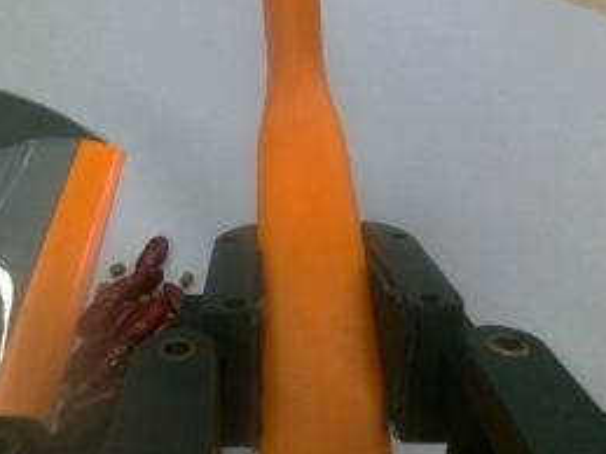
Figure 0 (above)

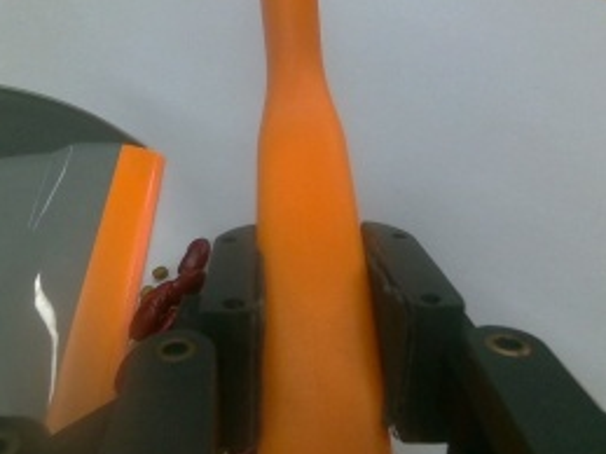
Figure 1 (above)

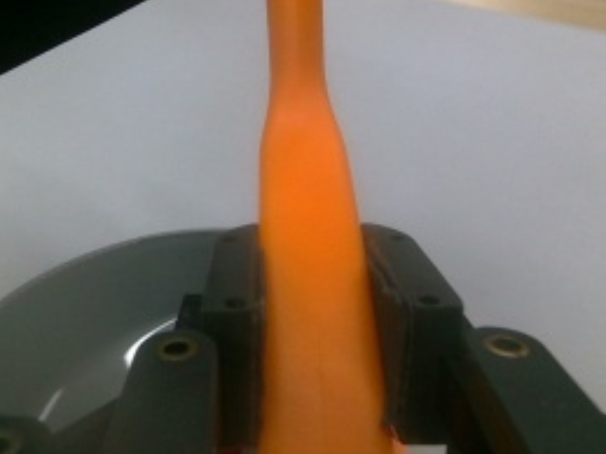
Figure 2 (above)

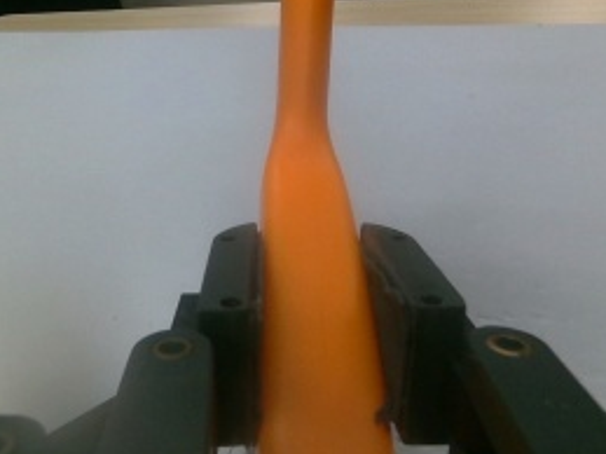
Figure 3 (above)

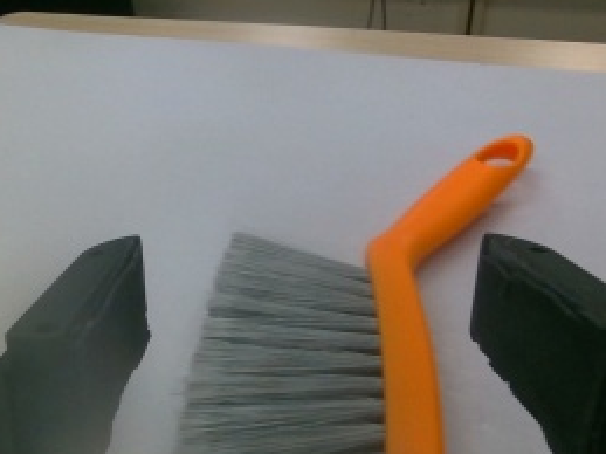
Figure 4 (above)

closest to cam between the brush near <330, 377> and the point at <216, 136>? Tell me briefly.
The brush near <330, 377>.
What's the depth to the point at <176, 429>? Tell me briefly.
Looks like 0.162 m.
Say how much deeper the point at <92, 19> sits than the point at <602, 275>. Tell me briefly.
Close to 0.365 m.
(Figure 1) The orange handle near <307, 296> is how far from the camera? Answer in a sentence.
It's 0.092 m away.
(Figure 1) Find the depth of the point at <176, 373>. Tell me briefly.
0.064 m from the camera.
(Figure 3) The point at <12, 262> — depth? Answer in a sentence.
It's 0.223 m away.
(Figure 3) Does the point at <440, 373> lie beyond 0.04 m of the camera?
Yes.
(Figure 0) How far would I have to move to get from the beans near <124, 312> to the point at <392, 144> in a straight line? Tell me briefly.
Looks like 0.128 m.
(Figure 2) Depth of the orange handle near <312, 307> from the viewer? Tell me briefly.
0.092 m or so.
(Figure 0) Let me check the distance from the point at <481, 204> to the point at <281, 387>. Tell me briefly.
Around 0.144 m, point to point.
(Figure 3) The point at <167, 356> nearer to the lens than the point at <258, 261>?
Yes.
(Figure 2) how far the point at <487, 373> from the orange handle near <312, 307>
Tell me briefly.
Close to 0.034 m.
